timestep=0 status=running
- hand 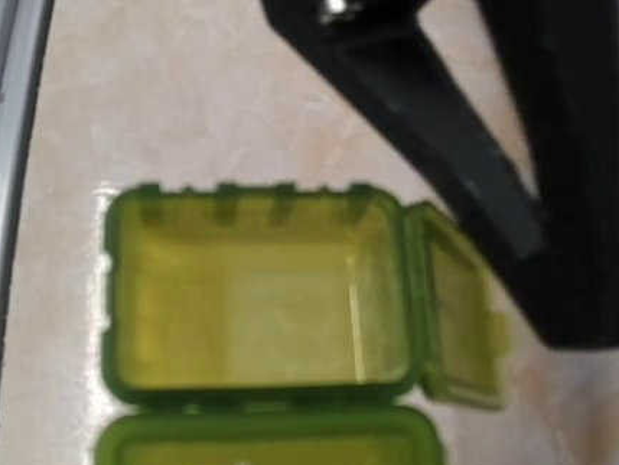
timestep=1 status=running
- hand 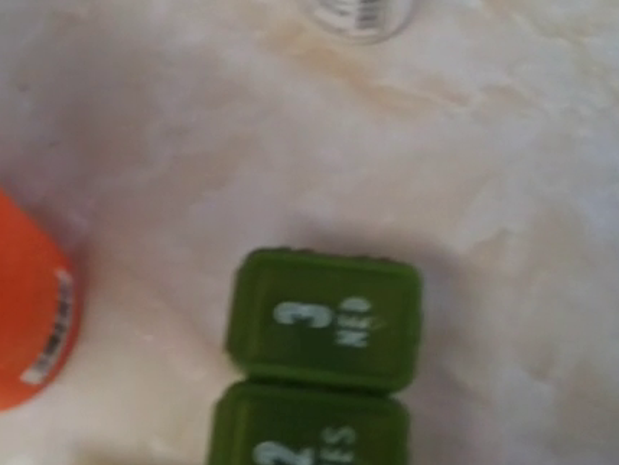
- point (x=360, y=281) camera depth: 16.0 cm.
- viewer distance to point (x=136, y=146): 20.0 cm.
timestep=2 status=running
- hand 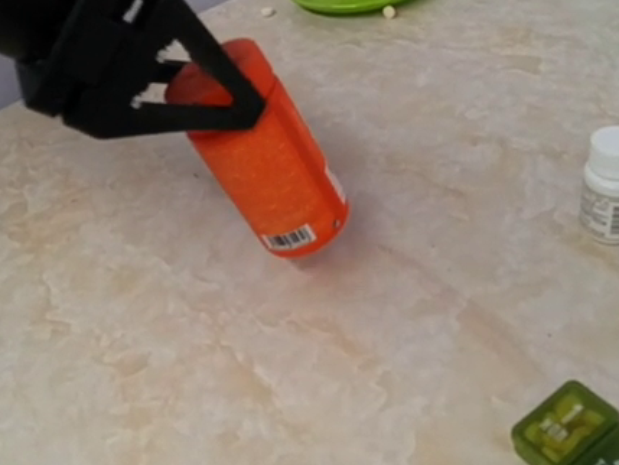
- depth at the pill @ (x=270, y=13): 70.9 cm.
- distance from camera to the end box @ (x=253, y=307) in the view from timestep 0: 9.5 cm.
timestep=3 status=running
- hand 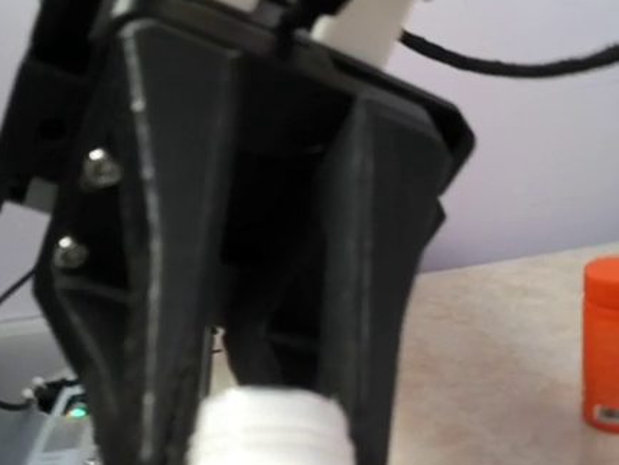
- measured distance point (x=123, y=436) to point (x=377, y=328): 4.2 cm.
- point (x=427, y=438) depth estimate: 48.5 cm.
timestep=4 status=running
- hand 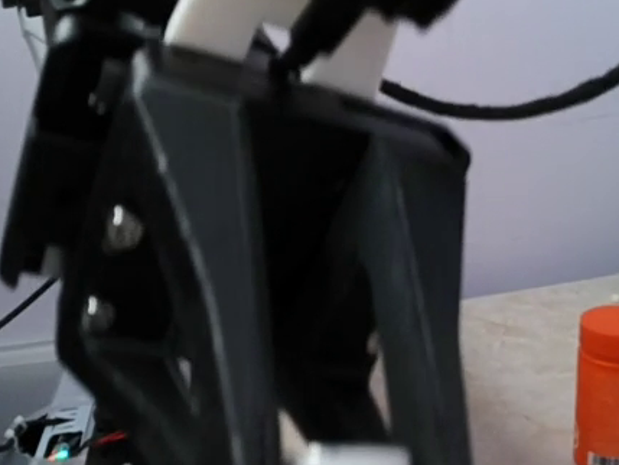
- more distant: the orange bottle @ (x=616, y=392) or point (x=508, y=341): Point (x=508, y=341).
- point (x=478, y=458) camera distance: 50.6 cm.
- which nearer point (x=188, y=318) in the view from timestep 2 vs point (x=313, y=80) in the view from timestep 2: Point (x=188, y=318) in the view from timestep 2.
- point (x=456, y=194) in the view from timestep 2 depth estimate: 45.0 cm.
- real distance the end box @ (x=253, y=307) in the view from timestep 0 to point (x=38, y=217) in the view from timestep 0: 19.3 cm.
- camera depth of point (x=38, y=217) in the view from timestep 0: 26.3 cm.
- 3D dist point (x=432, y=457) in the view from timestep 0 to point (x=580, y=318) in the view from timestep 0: 3.4 cm.
